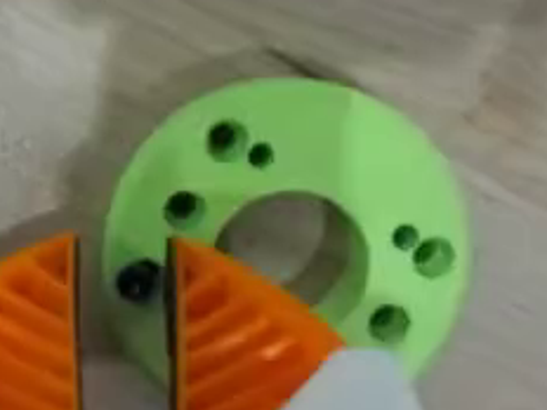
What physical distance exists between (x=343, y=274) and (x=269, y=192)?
0.112 feet

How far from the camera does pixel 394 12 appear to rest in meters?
0.23

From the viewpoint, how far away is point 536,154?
9.42 inches

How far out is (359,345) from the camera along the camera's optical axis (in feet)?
0.71

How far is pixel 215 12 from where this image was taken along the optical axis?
216mm

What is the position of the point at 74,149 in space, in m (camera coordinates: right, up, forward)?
(-0.051, 0.014, 0.215)

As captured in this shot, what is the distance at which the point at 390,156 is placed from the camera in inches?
8.28

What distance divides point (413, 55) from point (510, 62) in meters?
0.03

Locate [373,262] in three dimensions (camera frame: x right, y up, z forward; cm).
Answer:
(2.3, -1.4, 21.4)

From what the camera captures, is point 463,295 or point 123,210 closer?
point 123,210

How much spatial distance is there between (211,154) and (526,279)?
0.315 feet

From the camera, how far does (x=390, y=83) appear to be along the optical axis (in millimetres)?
228

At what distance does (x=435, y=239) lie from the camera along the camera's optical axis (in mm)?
218

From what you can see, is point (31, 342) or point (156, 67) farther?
point (156, 67)

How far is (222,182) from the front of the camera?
203 millimetres

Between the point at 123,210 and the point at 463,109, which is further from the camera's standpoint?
the point at 463,109
